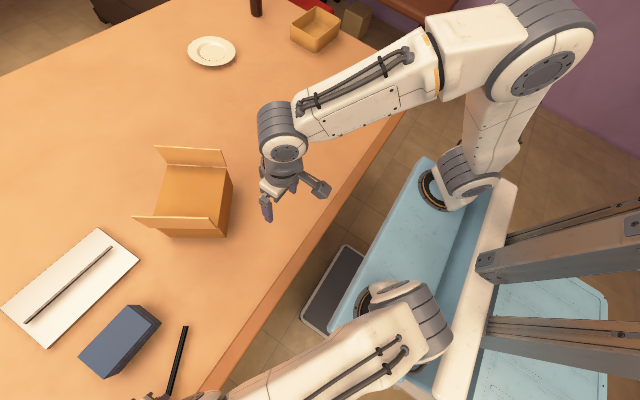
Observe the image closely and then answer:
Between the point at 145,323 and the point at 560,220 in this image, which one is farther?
the point at 145,323

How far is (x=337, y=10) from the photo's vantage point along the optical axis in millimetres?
3154

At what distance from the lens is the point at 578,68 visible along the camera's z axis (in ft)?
8.349

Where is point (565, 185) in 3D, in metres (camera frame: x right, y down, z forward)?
(2.582, -0.152, 2.459)

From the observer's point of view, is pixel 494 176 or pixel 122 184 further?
pixel 122 184

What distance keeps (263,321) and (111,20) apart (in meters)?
3.161

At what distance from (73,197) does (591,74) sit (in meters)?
4.353

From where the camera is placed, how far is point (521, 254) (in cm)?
38.9

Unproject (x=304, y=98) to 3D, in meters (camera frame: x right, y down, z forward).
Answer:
(-0.018, -0.120, 0.277)

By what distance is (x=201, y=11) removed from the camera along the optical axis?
1.276m

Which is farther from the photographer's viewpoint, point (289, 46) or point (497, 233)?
point (289, 46)

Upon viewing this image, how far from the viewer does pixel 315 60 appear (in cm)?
125.6

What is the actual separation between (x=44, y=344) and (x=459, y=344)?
3.238ft

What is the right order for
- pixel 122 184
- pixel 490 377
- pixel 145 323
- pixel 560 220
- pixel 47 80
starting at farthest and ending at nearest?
1. pixel 47 80
2. pixel 122 184
3. pixel 145 323
4. pixel 490 377
5. pixel 560 220

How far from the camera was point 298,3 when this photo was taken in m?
2.159

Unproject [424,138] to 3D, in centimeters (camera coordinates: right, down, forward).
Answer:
(108.2, -63.7, 242.0)

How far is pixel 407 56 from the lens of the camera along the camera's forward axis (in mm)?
234

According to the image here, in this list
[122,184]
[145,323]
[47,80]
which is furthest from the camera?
[47,80]

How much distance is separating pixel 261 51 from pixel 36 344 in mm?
1374

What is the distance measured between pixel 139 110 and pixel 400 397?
82.21 inches

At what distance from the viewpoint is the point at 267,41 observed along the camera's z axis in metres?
1.258

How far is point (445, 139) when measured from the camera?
2462 mm

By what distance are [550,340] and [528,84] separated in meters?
0.347
